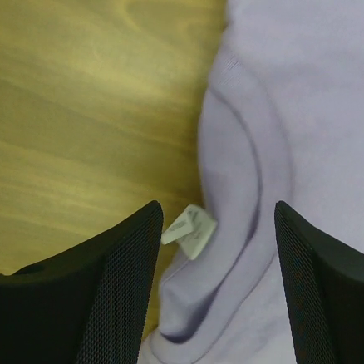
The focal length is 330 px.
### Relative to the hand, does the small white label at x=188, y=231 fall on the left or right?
For the small white label at x=188, y=231, it's left.

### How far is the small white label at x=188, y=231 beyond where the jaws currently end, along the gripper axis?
Approx. 1 cm.

